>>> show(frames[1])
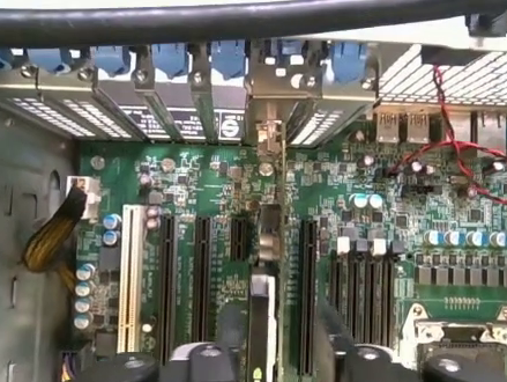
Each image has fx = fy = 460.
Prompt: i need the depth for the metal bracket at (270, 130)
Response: Approx. 207 millimetres

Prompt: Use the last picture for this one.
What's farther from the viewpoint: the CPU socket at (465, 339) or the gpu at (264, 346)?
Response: The CPU socket

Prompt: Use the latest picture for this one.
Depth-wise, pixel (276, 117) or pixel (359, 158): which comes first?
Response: Pixel (276, 117)

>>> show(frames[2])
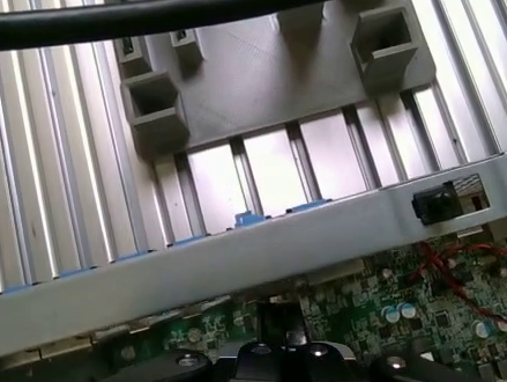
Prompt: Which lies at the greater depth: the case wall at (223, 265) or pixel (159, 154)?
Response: Pixel (159, 154)

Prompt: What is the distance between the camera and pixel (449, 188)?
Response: Approx. 125 millimetres

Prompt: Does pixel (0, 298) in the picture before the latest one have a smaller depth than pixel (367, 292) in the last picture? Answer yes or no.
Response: Yes

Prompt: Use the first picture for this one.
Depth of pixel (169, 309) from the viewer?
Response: Approx. 262 millimetres

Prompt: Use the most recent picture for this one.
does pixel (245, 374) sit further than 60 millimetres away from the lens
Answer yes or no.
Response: Yes

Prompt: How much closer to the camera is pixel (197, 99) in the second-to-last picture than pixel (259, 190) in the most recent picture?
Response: 128 millimetres

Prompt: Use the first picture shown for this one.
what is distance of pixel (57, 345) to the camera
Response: Approx. 255 millimetres

